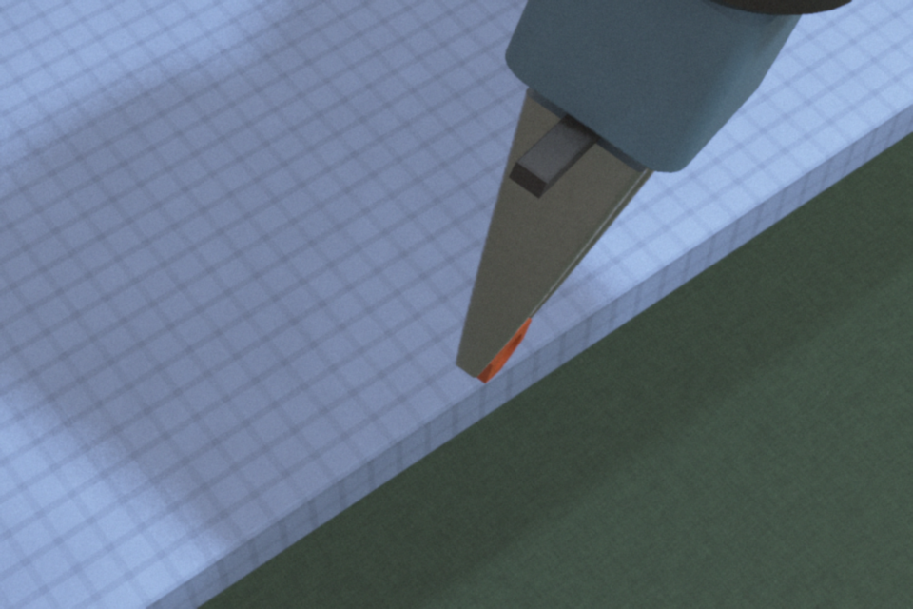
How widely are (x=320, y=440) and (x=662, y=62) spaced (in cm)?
30.1

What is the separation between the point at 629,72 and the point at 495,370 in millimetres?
129

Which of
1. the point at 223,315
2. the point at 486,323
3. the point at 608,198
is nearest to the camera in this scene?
the point at 608,198

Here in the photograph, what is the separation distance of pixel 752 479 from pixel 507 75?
858 mm

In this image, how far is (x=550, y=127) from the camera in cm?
36.8

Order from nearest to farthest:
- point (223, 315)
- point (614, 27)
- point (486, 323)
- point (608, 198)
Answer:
point (614, 27) < point (608, 198) < point (486, 323) < point (223, 315)

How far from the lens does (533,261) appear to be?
0.396 m

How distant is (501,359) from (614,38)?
0.137 m

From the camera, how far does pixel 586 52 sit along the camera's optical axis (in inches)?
13.49

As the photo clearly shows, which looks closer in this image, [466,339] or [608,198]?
[608,198]

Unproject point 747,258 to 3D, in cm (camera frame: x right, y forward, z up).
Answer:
(29.1, 160.9, 4.6)

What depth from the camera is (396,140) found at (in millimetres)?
678

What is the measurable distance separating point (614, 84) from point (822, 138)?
0.361m

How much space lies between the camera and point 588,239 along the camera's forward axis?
382mm

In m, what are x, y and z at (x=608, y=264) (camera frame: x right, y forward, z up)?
(0.061, 0.646, 0.016)

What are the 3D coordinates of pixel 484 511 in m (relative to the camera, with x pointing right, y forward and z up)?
(0.025, 1.455, -0.188)

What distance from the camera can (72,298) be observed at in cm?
63.4

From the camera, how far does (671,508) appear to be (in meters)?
1.459

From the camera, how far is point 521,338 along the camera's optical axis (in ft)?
1.483

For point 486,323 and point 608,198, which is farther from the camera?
point 486,323

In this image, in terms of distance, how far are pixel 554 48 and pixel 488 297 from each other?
0.086 meters

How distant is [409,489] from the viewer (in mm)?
1466

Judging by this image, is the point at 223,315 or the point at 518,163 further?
the point at 223,315
